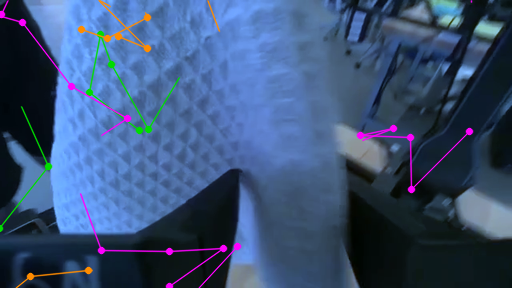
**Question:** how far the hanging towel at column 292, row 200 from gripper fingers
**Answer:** 2 centimetres.

